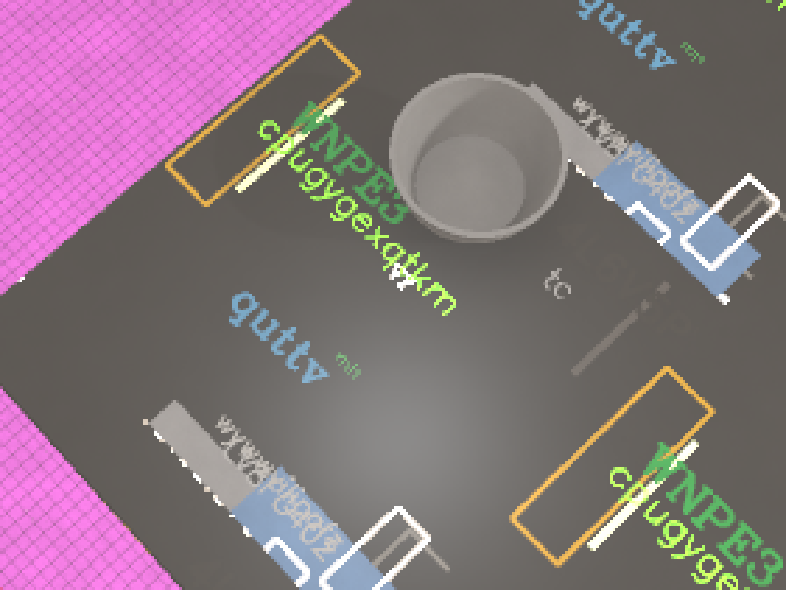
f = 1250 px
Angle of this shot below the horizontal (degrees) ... 71°
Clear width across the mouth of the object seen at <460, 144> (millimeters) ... 110 millimeters
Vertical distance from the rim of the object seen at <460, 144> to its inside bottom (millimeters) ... 53 millimeters
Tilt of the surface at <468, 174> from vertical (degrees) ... 90°
